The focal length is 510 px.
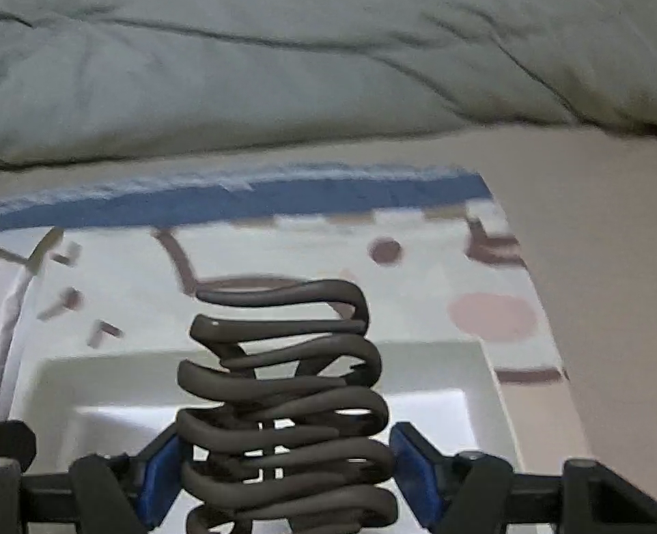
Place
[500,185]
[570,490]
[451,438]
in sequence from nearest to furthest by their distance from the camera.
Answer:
[570,490] < [451,438] < [500,185]

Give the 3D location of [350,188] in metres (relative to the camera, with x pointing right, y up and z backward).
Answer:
(0.020, 0.070, -0.456)

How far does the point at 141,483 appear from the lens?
9.4 centimetres

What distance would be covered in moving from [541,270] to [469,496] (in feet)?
1.193

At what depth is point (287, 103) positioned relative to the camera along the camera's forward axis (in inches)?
20.62

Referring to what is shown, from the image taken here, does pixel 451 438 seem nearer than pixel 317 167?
Yes

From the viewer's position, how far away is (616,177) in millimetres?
513

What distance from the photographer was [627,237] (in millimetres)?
438

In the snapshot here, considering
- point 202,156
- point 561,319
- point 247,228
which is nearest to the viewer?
point 561,319

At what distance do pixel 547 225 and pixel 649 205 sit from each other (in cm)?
15.3

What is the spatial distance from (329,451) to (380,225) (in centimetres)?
29.6

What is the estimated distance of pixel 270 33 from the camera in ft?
1.706

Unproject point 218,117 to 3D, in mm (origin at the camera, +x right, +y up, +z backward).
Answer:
(-115, 161, -520)

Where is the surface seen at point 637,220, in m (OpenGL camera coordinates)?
(0.321, 0.054, -0.457)

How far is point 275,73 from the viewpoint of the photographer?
1.713 ft

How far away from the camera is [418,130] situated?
0.554 metres

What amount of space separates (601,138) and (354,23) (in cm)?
33.9

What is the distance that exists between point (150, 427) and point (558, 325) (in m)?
0.298

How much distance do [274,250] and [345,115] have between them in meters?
0.217

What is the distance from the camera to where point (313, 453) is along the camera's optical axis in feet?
0.396

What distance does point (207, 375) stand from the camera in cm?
12.1

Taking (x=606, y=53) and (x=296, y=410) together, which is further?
(x=606, y=53)

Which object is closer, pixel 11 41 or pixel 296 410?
pixel 296 410
